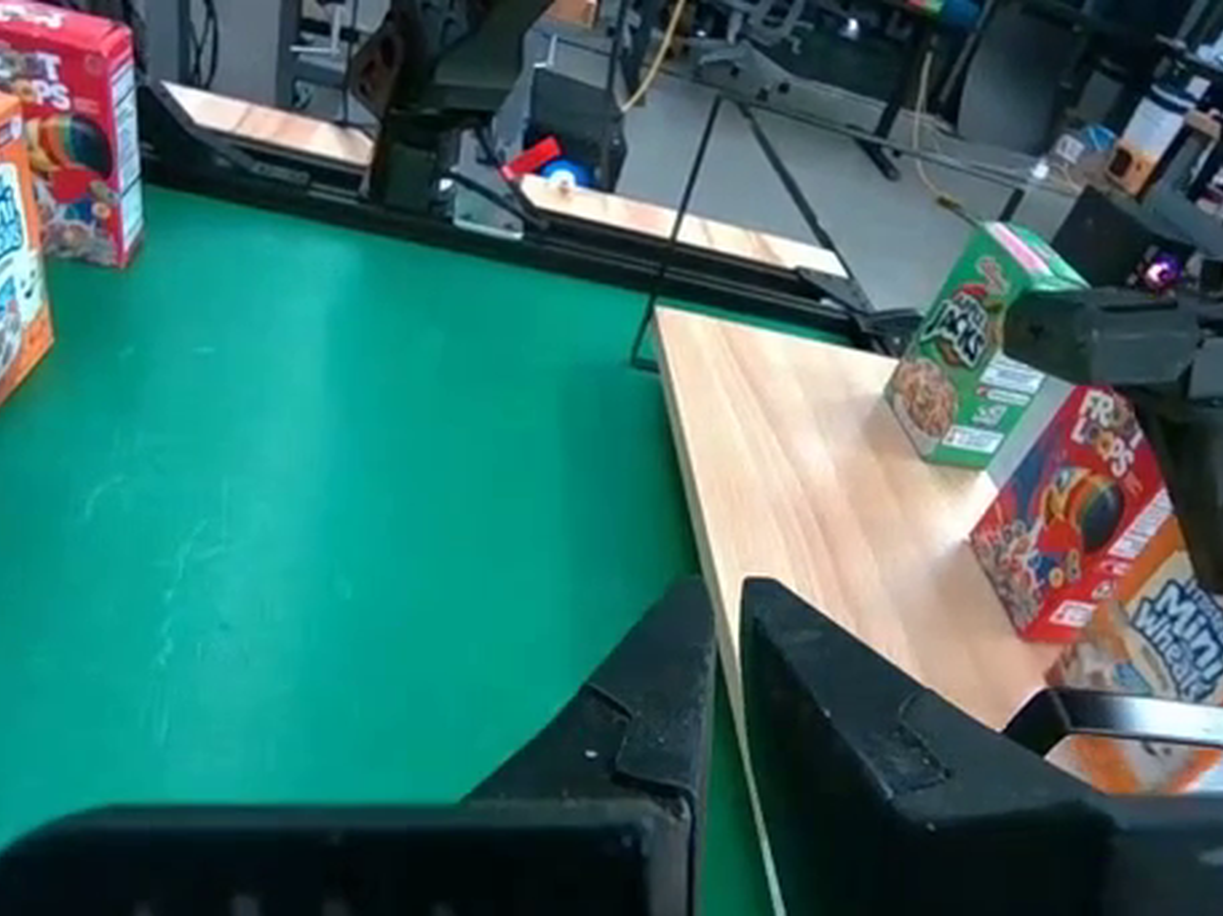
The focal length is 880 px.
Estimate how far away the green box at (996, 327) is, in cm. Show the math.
Physical size ≈ 13.2 cm
Edges: (922, 456), (1046, 243)
Size in pixels = √((1046 − 922)² + (456 − 243)²) = 246 px
Depth = focal length × physical size ÷ size in pixels = 880 × 13.2 ÷ 246 = 47.2 cm
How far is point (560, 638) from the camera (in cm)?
37.8
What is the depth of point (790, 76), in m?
4.418
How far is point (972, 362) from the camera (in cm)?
47.3
